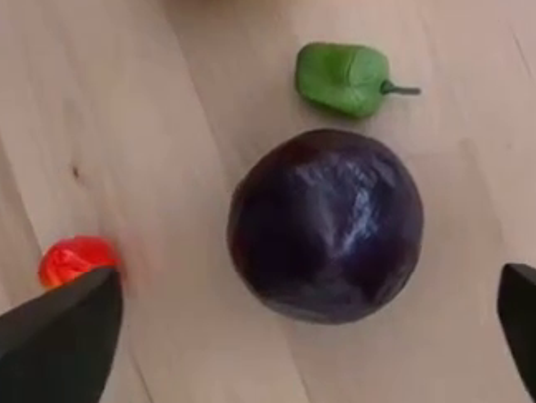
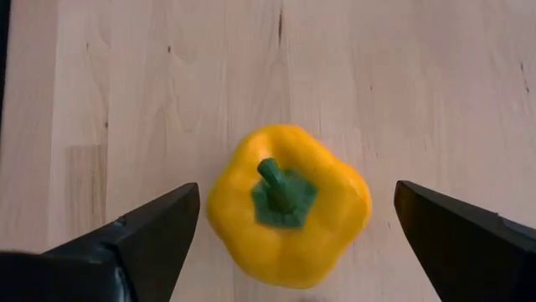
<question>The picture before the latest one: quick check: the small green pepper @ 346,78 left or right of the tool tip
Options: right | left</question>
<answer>right</answer>
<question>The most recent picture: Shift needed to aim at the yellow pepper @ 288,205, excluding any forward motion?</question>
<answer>left: 0.2 cm; down: 0.4 cm</answer>
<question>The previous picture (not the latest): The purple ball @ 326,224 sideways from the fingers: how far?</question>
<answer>right: 1.0 cm</answer>
